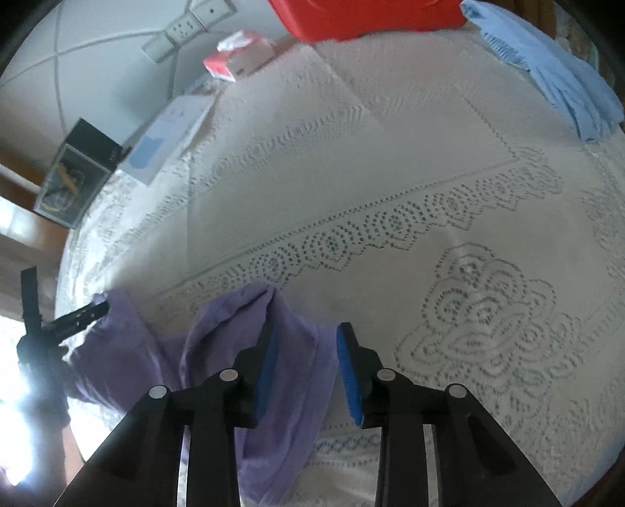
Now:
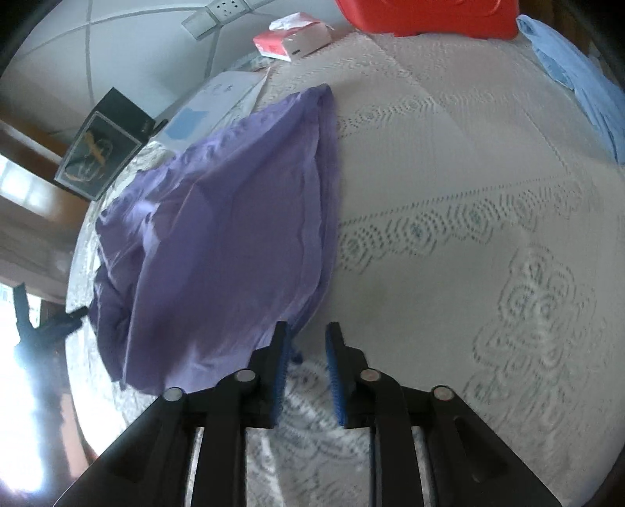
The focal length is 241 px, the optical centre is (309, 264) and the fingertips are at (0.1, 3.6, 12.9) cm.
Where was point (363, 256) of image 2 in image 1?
[282, 273]
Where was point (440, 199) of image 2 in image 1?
[357, 209]
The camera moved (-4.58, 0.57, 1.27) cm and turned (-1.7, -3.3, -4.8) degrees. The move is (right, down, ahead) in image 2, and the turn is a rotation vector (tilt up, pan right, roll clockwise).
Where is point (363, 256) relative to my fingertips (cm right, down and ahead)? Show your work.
Same point in image 1: (282, 273)
Lens distortion: small
Corrected for the turn = (282, 273) rotated by (1.7, 3.3, 4.8) degrees = (296, 264)
Parallax in x = 296 - 363 = -67 px
Pixels from centre = 296 - 309 = -13 px
Depth = (focal length * move right - pixels from centre * move ahead) / parallax = (241 * (-4.58) - (-13) * 1.27) / (-67) = (-1103.78 - (-16.51)) / (-67) = -1087.27 / (-67) = 16.2 cm
Right of the camera = (x - centre x) * depth / focal length = (363 - 309) * 16.2 / 241 = 3.6 cm
Down from the camera = (y - centre y) * depth / focal length = (256 - 264) * 16.2 / 241 = -0.5 cm
From the fingertips = (right, down, depth) - fingertips = (3.6, -0.5, 16.2) - (0.1, 3.6, 12.9) = (3.5, -4.1, 3.3) cm
Between the fingers? no
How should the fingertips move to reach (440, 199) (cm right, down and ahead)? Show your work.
Same point in image 1: (357, 209)
Lens distortion: too large to triangulate
Depth ≈ 14.7 cm
Right of the camera ≈ 9.2 cm
Down from the camera ≈ -4.5 cm
From the fingertips = (right, down, depth) - fingertips = (9.2, -4.5, 14.7) - (0.1, 3.6, 12.9) = (9.1, -8.1, 1.8) cm
Between the fingers? no
